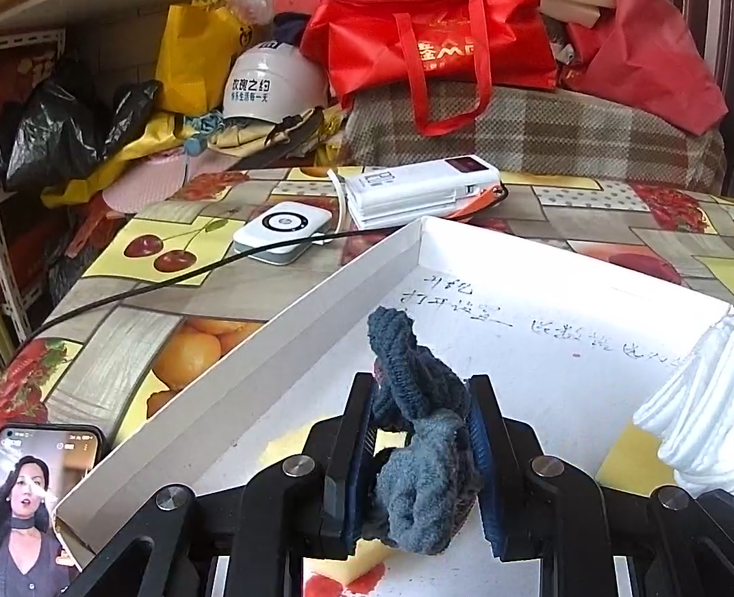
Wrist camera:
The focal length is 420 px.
The white tray at pixel <261, 347> appears at a camera distance of 19.1 cm.
Of the two, point <433, 384> and point <358, 147>, the one nearest the camera is point <433, 384>.
The picture puts point <98, 449> at a depth of 16.1 cm.
From the viewpoint of this photo, point <422, 144> is 64.5 cm away.
From the camera's viewpoint, the farther of point <701, 153> and point <422, 479> is point <701, 153>.
